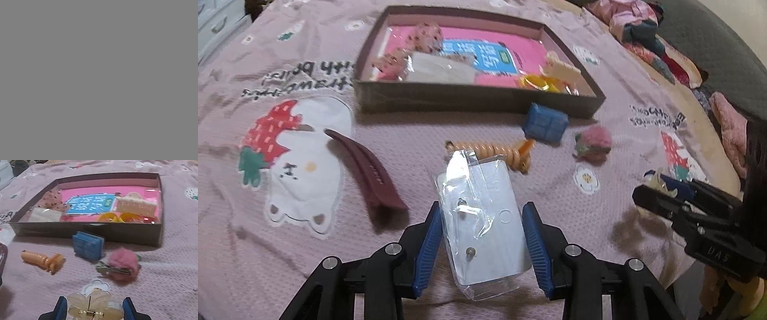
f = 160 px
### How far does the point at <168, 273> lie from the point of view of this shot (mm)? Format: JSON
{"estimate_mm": 174}

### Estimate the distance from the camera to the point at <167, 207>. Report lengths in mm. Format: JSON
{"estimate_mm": 279}

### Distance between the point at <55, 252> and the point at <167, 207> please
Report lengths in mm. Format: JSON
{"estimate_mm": 227}

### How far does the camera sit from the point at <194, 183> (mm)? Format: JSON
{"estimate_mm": 337}

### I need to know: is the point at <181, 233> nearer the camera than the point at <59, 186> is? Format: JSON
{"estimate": true}

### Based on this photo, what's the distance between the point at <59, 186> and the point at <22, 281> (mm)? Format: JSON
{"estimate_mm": 339}

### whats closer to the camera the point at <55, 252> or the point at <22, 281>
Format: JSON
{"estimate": "point at <22, 281>"}

